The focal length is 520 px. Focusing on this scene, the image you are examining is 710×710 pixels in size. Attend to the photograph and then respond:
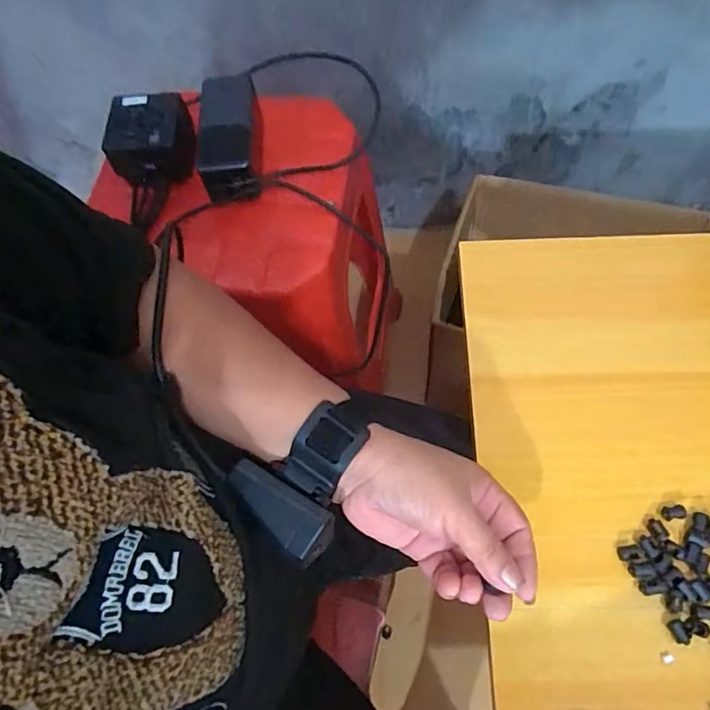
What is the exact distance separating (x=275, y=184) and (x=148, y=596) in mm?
405

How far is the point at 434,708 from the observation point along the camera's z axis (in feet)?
2.307

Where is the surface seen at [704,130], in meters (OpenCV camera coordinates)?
(0.574, -0.367, 0.851)

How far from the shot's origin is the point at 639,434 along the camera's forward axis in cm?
37.5

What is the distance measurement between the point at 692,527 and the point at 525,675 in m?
0.149

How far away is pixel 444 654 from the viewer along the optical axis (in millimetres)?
737

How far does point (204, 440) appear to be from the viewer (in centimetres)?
32.9

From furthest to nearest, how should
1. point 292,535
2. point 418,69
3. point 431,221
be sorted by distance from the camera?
1. point 431,221
2. point 418,69
3. point 292,535

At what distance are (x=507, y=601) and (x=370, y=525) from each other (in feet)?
0.299

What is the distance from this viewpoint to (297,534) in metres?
0.290

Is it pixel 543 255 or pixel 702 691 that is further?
pixel 543 255

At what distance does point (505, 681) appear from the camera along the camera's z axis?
30.6 centimetres

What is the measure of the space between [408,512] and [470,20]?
0.760 metres

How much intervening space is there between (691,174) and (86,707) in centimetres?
106.6

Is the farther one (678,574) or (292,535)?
(678,574)

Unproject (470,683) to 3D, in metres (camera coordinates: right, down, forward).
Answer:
(0.165, 0.468, 0.705)

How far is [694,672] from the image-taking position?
29.8cm

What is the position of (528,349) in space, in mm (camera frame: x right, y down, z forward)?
(138, -4, 407)

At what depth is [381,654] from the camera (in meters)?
0.755

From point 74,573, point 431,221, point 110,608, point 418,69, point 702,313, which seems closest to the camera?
point 74,573

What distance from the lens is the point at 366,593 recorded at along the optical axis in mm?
737

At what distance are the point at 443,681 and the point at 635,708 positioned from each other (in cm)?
49.7

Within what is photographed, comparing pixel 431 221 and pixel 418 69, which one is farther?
pixel 431 221
